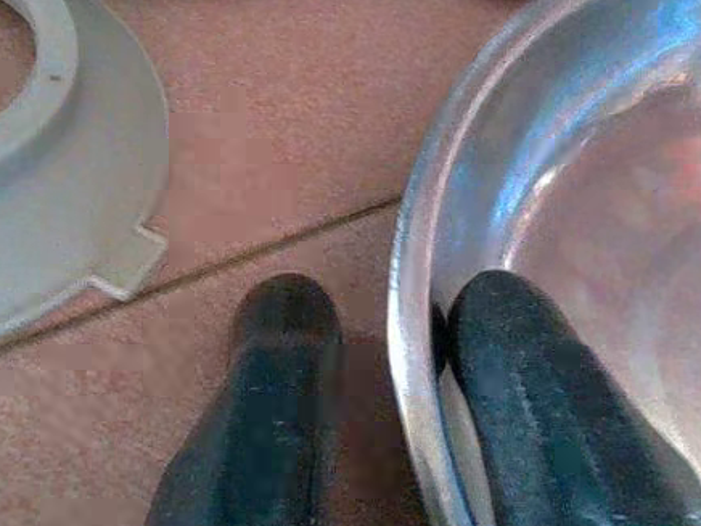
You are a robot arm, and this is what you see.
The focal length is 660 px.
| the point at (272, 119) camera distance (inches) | 5.3 |
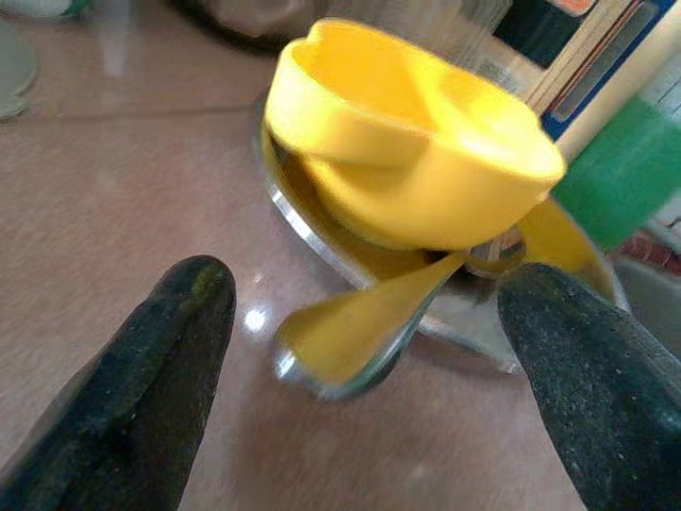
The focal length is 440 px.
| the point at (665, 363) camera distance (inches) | 2.5 |
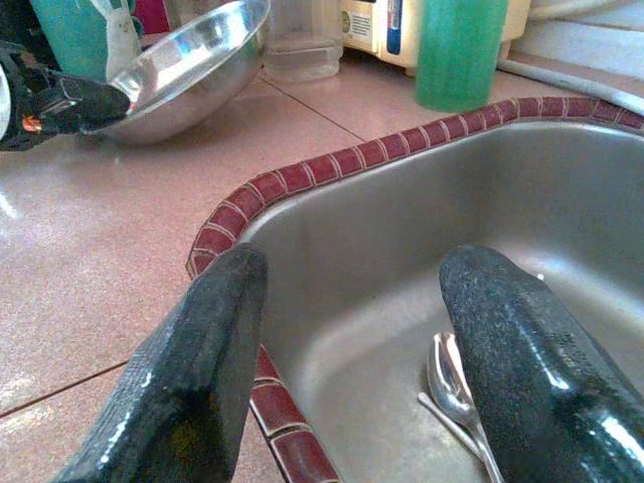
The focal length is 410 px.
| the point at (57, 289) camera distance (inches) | 7.0 |
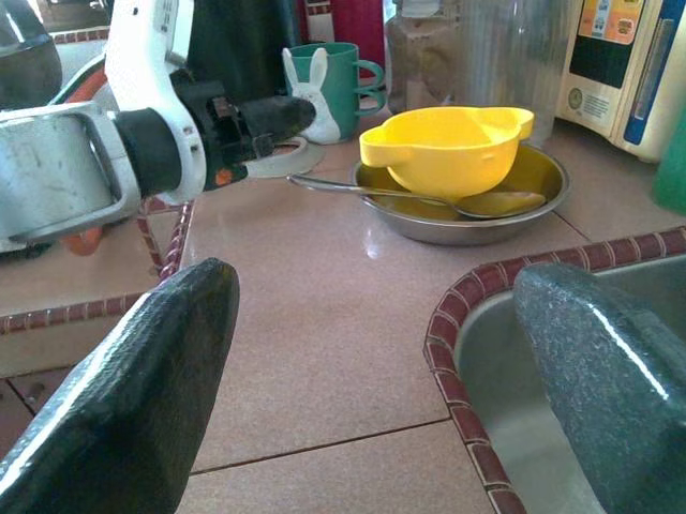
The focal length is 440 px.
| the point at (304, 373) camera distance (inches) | 8.8 |
